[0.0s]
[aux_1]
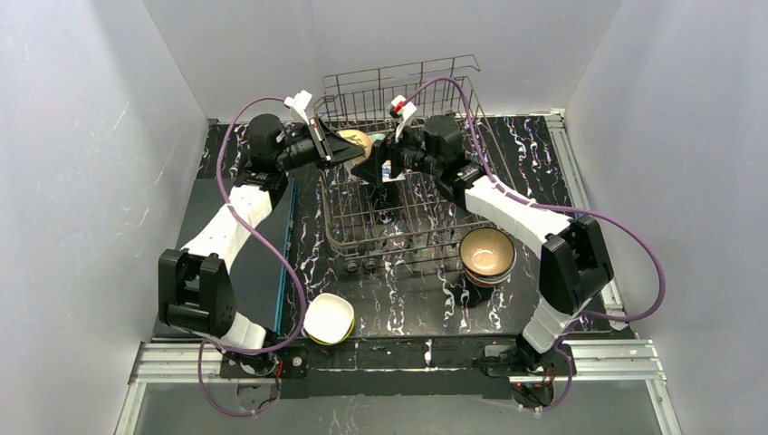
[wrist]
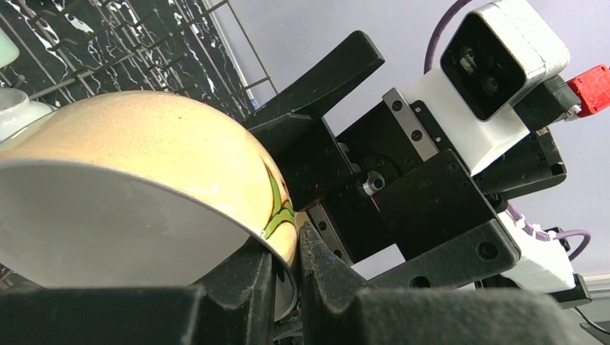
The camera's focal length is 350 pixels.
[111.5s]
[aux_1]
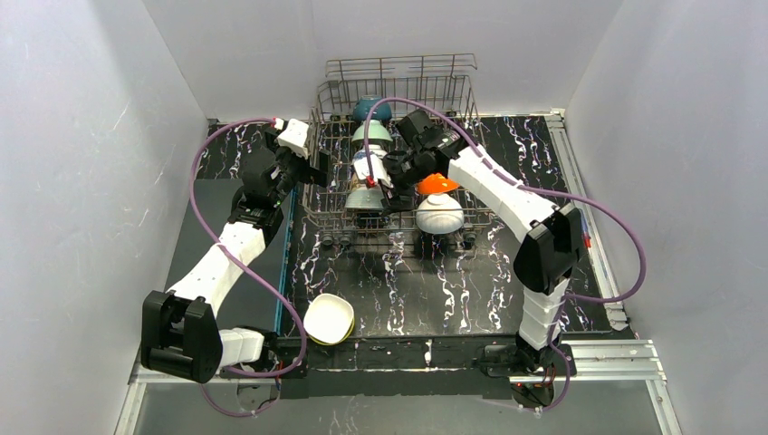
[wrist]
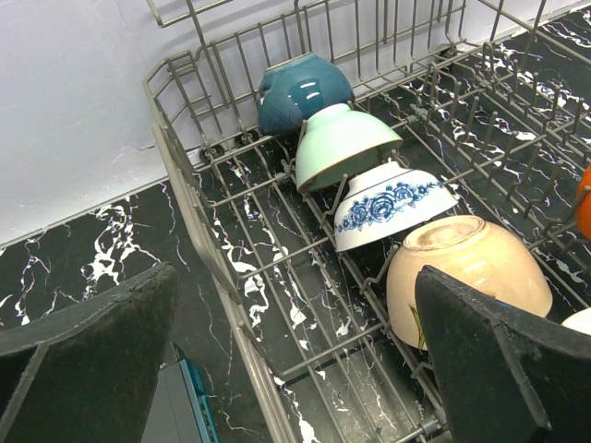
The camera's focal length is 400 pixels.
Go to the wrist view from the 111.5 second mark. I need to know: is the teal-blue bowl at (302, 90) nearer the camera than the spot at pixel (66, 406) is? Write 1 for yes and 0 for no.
0
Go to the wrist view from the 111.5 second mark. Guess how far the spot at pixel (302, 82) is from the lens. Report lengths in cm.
44.1 cm
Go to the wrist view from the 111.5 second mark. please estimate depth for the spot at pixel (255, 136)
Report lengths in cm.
55.5 cm
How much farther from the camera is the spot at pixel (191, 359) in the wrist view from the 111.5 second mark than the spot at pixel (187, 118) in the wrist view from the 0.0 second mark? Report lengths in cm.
29.0 cm
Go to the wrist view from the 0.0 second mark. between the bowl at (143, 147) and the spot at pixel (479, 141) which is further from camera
The spot at pixel (479, 141)
